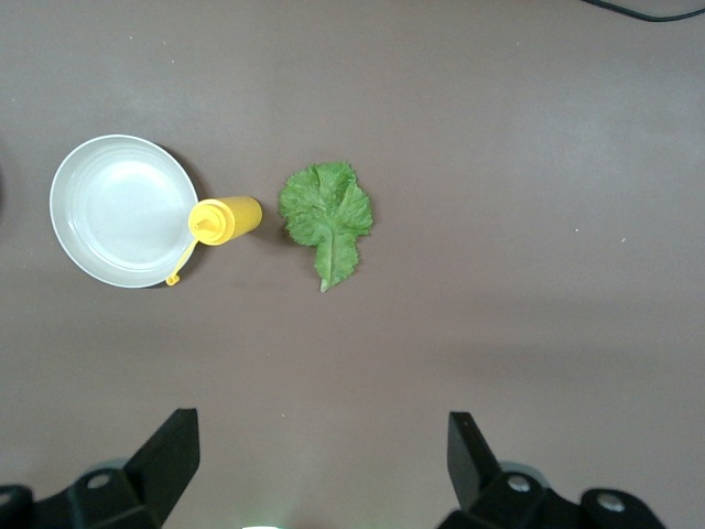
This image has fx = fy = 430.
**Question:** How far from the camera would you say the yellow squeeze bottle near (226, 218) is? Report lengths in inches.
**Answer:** around 16.9 inches

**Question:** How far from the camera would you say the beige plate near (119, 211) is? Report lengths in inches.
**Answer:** around 22.5 inches

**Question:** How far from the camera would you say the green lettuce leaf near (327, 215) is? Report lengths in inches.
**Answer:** around 21.8 inches

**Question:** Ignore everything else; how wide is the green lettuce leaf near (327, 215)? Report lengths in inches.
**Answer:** around 4.3 inches

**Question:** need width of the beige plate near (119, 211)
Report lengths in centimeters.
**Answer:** around 18.7 centimeters

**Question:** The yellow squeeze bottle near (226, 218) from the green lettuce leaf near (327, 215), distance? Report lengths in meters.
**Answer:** around 0.156 meters

